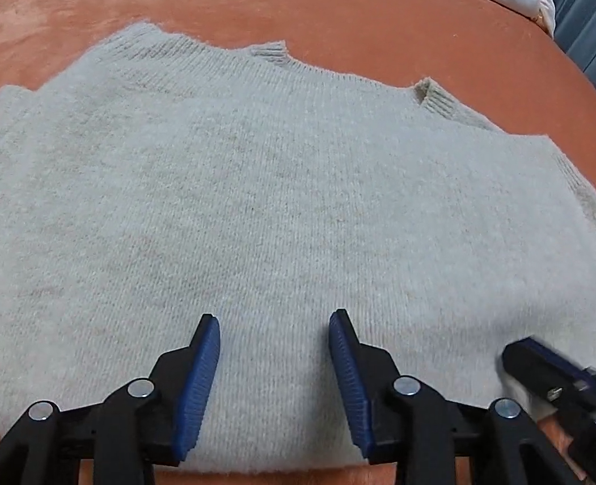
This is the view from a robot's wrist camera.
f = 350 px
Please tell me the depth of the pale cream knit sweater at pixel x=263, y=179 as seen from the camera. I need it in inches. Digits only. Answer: 6.6
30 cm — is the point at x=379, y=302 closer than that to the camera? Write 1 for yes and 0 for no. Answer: 1
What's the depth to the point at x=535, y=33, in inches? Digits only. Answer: 33.6
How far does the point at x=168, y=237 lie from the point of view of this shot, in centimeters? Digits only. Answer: 13.9
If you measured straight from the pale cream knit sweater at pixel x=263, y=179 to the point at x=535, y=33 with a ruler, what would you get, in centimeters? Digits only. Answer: 130.6
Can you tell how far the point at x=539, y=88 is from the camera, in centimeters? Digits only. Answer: 48.9
